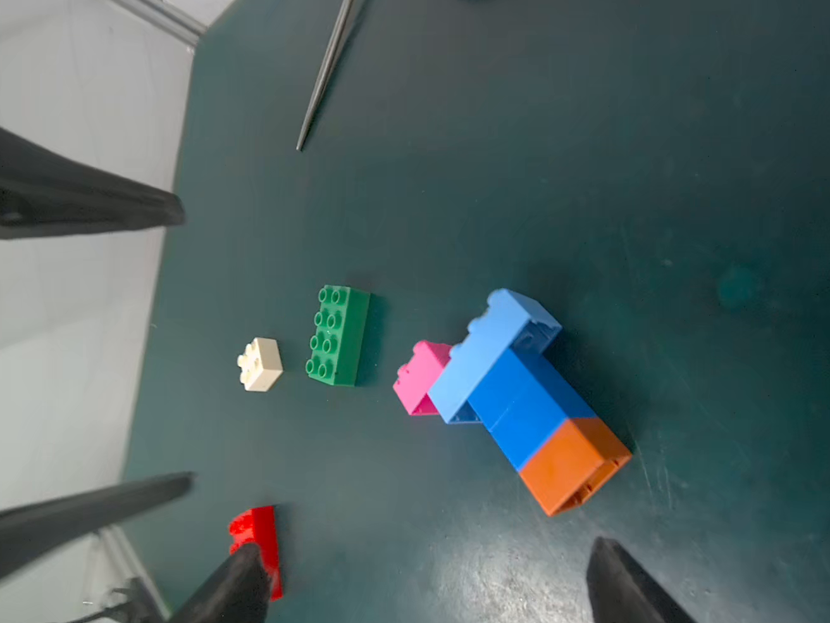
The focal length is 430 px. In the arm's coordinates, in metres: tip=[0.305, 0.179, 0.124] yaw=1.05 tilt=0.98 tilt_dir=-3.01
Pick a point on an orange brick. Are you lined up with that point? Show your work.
Orange brick: pixel (581, 456)
Going straight down, the gripper lands at: (607, 514)
Error right in the image ≈ 0.005 m (measured parallel to the ground, though from here the point appears left of the landing spot)
Error up in the image ≈ 0.022 m
Image right, in the arm's axes = (cos(yaw), sin(yaw)) = (cos(1.05), sin(1.05)) = (0.498, 0.867)
Image up, in the arm's axes = (-sin(yaw), cos(yaw)) = (-0.867, 0.498)
Move = error right × image right + error up × image up = 0.005 × (0.498, 0.867) + 0.022 × (-0.867, 0.498) = (-0.017, 0.015) m
Target = tip + move = (0.305, 0.179) + (-0.017, 0.015) = (0.288, 0.194) m
Distance to move = √((-0.017)² + 0.015²) = 0.023 m
Lined up (within 0.02 m)? 0.023 ≥ 0.02, so no
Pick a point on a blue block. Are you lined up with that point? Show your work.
Blue block: pixel (522, 401)
Going straight down, the gripper lands at: (607, 514)
Error right in the image ≈ -0.017 m
Error up in the image ≈ 0.042 m
Image right, in the arm's axes = (cos(yaw), sin(yaw)) = (cos(1.05), sin(1.05)) = (0.498, 0.867)
Image up, in the arm's axes = (-sin(yaw), cos(yaw)) = (-0.867, 0.498)
Move = error right × image right + error up × image up = -0.017 × (0.498, 0.867) + 0.042 × (-0.867, 0.498) = (-0.045, 0.006) m
Target = tip + move = (0.305, 0.179) + (-0.045, 0.006) = (0.260, 0.185) m
Distance to move = √((-0.045)² + 0.006²) = 0.045 m
Lined up (within 0.02 m)? 0.045 ≥ 0.02, so no
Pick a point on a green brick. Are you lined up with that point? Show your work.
Green brick: pixel (341, 316)
Going straight down, the gripper lands at: (607, 514)
Error right in the image ≈ -0.159 m
Error up in the image ≈ 0.106 m
Image right, in the arm's axes = (cos(yaw), sin(yaw)) = (cos(1.05), sin(1.05)) = (0.498, 0.867)
Image up, in the arm's axes = (-sin(yaw), cos(yaw)) = (-0.867, 0.498)
Move = error right × image right + error up × image up = -0.159 × (0.498, 0.867) + 0.106 × (-0.867, 0.498) = (-0.171, -0.085) m
Target = tip + move = (0.305, 0.179) + (-0.171, -0.085) = (0.134, 0.094) m
Distance to move = √((-0.171)² + (-0.085)²) = 0.191 m
Lined up (within 0.02 m)? 0.191 ≥ 0.02, so no
